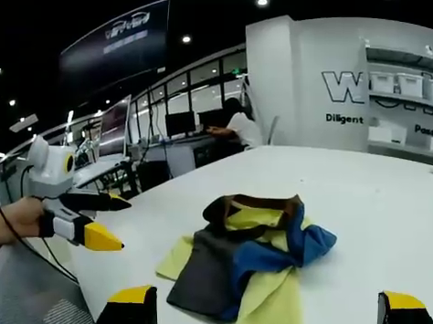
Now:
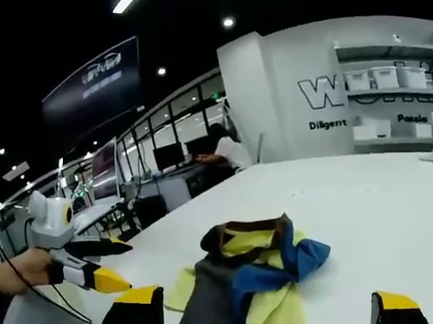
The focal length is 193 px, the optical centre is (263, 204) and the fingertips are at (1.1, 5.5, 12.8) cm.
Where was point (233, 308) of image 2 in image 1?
[231, 285]
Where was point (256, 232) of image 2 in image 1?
[263, 209]
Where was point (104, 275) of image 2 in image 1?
[95, 230]
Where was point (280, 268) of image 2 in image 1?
[284, 251]
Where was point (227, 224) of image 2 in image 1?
[235, 196]
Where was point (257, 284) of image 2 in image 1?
[259, 263]
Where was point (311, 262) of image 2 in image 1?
[317, 249]
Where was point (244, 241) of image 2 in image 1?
[249, 217]
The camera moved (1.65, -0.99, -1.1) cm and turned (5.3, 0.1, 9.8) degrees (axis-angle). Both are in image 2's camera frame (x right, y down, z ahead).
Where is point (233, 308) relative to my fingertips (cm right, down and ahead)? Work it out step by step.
In image 1: (231, 285)
Lens distortion: too large to triangulate
Depth ≈ 20.3 cm
Right of the camera ≈ -3.6 cm
Down from the camera ≈ 12.4 cm
Offset = (right, down, depth) - fingertips = (-3.6, 12.4, 20.3) - (1.1, 5.5, 12.8) = (-4.7, 6.9, 7.5) cm
Is that point where the fingertips would close? no
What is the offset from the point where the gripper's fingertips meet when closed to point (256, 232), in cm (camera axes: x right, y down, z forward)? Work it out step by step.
In image 1: (263, 209)
Lens distortion: small
Corrected for the turn = (263, 209) rotated by (-5.3, -0.1, -9.8) degrees = (265, 227)
Shift in x = 265 - 256 = 9 px, too small to triangulate
Depth ≈ 31.7 cm
Right of the camera ≈ -1.3 cm
Down from the camera ≈ 4.7 cm
Offset = (right, down, depth) - fingertips = (-1.3, 4.7, 31.7) - (1.1, 5.5, 12.8) = (-2.4, -0.8, 18.9) cm
Is that point where the fingertips would close? no
